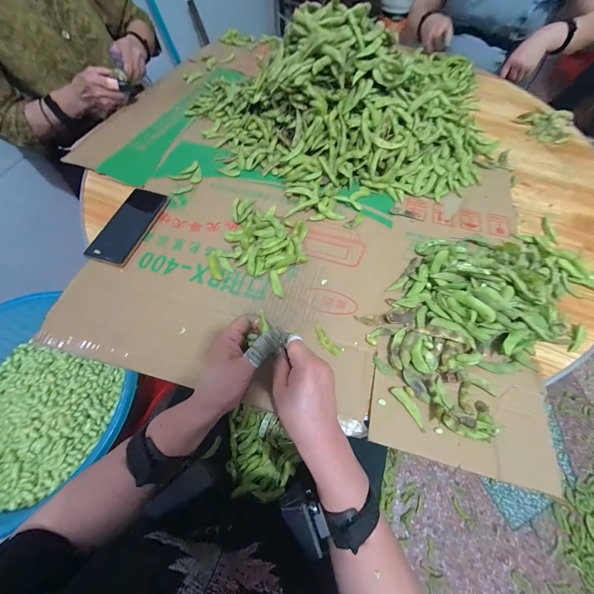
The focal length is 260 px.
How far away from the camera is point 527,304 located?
37.7 centimetres

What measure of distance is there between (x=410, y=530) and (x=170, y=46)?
1972 mm

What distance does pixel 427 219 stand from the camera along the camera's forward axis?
50.4 cm

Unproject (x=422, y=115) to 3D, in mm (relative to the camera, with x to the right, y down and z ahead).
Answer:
(232, -337, 487)

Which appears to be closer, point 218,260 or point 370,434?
point 370,434

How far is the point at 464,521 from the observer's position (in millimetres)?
847

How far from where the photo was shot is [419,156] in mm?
520

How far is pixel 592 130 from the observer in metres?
1.627

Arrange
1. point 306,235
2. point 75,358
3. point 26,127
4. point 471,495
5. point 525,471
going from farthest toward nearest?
point 471,495
point 26,127
point 75,358
point 306,235
point 525,471

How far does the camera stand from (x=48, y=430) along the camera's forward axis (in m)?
0.446

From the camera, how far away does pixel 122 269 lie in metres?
0.436

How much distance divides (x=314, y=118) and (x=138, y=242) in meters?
0.400

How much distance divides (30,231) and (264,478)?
33.03 inches

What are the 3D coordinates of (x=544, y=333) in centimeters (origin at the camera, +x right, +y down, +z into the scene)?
(36.0, 5.3, 38.2)

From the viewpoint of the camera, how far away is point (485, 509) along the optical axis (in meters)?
0.861

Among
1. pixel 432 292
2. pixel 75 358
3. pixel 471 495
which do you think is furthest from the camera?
pixel 471 495

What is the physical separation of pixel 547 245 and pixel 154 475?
68.1 centimetres

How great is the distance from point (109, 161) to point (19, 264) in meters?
0.441

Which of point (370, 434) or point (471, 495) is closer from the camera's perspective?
point (370, 434)

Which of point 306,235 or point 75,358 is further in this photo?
point 75,358

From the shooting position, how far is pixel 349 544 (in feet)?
0.830

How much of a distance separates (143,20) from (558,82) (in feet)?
7.992

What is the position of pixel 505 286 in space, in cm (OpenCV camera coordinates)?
(30.0, -1.5, 37.8)
